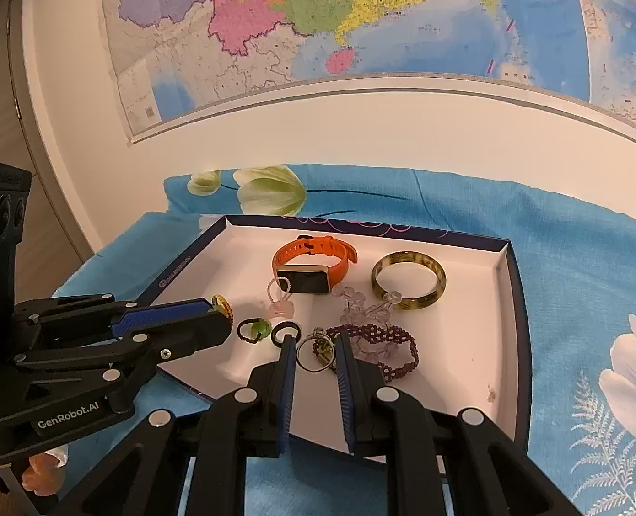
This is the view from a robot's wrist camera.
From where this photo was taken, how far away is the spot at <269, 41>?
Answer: Estimated at 26.8 cm.
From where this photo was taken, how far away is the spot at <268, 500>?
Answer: Estimated at 10.8 cm.
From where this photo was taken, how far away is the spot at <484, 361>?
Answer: Estimated at 15.2 cm.
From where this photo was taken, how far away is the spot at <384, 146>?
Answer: Estimated at 30.2 cm.
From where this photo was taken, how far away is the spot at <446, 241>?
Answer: Estimated at 22.4 cm.
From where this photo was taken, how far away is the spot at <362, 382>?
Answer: Estimated at 8.6 cm.
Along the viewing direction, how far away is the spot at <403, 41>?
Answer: Around 21.5 cm.
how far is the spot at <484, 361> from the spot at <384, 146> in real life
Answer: Approximately 24.9 cm.
